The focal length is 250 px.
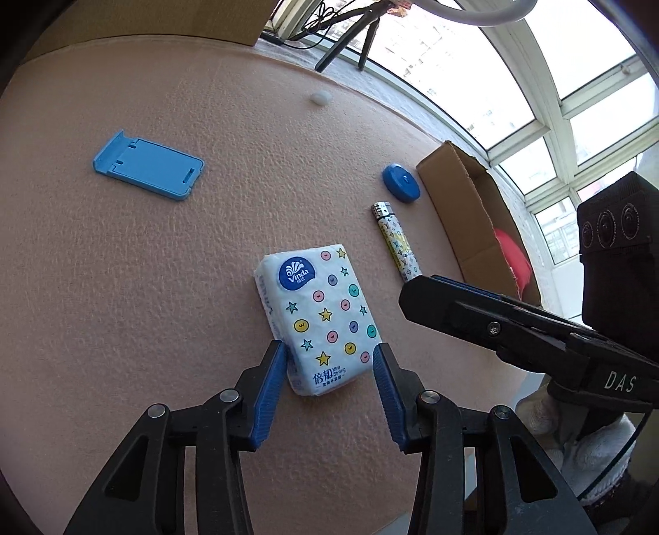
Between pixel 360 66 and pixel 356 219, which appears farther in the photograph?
pixel 360 66

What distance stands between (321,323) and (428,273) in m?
0.157

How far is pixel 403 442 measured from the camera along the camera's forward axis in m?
0.062

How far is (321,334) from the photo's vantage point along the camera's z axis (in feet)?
0.409

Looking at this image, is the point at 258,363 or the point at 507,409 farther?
the point at 258,363

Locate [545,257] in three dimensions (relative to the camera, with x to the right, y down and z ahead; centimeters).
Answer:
(122.6, -13.5, 105.9)

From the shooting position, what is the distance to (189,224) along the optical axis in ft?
0.429

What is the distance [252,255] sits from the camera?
0.484ft

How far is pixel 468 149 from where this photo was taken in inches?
26.25

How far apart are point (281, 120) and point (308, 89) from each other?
107 millimetres

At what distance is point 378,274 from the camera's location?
0.200 meters

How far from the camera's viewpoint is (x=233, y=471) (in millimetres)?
46

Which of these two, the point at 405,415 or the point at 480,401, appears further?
the point at 480,401

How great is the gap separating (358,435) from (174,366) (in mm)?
118

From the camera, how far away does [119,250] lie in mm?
102

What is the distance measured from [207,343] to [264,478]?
0.263 feet

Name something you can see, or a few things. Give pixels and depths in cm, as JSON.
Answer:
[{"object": "tissue pack", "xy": [321, 321], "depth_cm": 12.6}, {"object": "table", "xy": [124, 268], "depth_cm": 10.2}, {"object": "cardboard box", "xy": [465, 205], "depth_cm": 26.5}]

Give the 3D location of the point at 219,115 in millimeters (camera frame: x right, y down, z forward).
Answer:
(-96, -143, 169)
